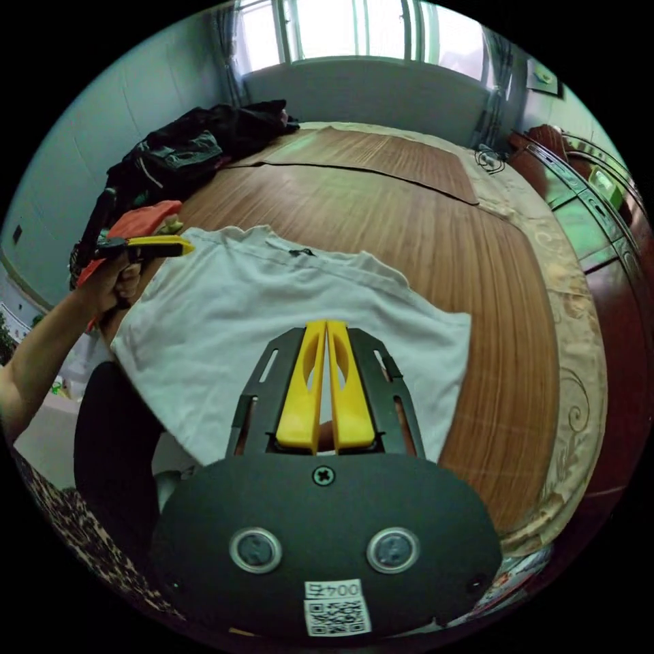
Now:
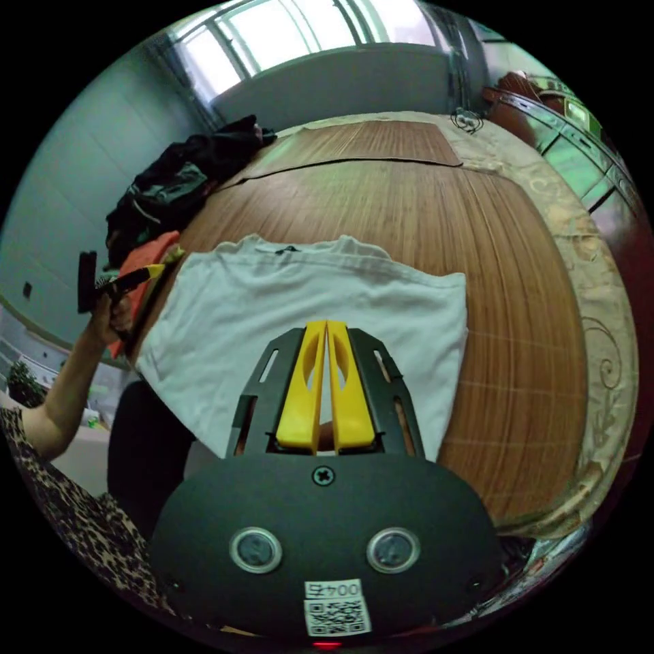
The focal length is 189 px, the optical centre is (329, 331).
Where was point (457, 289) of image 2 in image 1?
[463, 328]
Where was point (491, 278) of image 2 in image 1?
[491, 322]
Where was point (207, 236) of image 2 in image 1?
[210, 214]
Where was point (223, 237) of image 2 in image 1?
[228, 219]
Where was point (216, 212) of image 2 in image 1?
[224, 191]
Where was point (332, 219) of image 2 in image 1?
[351, 229]
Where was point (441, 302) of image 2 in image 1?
[448, 338]
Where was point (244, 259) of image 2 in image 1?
[252, 250]
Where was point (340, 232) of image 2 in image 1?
[359, 246]
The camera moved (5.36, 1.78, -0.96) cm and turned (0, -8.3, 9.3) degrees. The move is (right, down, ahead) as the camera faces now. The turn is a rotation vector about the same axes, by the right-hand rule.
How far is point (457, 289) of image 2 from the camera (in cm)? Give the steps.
Match in image 1: (463, 328)
Lens distortion: too large to triangulate
Depth by eye ≈ 21.0 cm
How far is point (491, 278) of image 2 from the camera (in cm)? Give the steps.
Match in image 1: (491, 322)
Lens distortion: too large to triangulate
Depth by eye ≈ 21.9 cm
